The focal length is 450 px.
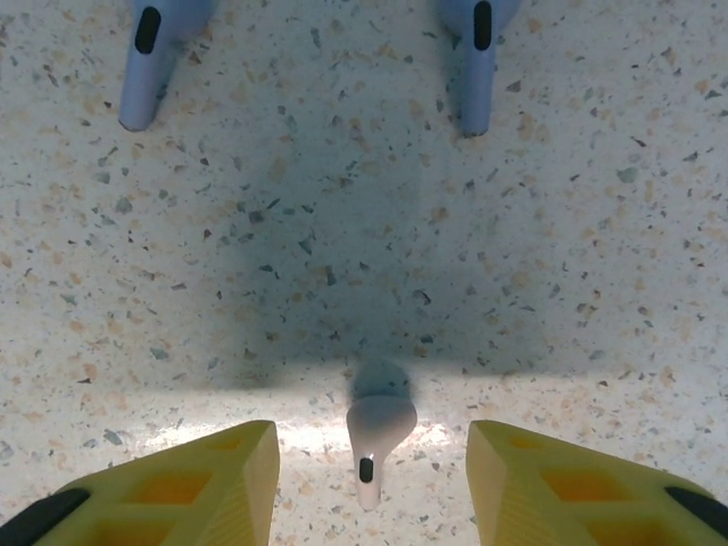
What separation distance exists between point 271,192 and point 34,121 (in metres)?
0.051

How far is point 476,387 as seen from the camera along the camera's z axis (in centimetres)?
11.0

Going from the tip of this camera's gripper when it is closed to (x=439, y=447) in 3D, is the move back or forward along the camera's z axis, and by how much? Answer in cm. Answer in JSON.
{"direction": "forward", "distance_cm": 2.1}

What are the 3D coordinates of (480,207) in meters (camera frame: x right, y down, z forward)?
(0.026, -0.016, 0.100)

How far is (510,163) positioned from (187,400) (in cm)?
9.4

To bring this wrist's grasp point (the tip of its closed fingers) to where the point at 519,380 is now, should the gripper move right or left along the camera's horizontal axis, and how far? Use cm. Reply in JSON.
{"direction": "right", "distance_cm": 3.7}

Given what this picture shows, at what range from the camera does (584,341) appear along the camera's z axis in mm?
108

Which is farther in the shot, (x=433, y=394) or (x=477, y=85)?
(x=433, y=394)

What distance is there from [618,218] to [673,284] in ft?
0.073

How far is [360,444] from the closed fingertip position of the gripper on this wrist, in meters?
0.008

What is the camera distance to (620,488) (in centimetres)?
6.4

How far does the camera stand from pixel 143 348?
0.105 metres

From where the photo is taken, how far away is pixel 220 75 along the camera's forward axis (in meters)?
0.092

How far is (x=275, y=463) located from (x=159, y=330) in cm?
4.1

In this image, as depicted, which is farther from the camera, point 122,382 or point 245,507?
point 122,382

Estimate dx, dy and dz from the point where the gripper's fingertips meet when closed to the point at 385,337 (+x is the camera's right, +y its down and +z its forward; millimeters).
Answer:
(3, -20, 13)

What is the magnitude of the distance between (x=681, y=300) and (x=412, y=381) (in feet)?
0.223

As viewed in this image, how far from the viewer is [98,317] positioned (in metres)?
0.103

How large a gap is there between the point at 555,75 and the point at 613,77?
0.013 metres

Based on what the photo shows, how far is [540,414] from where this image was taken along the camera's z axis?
11.3 cm

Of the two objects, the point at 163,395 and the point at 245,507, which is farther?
the point at 163,395

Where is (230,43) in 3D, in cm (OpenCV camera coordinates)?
(-2.8, -4.8, 9.0)

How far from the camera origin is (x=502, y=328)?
0.350 feet

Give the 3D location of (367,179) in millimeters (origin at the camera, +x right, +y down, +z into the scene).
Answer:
(1, -22, 97)

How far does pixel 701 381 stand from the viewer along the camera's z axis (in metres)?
0.112
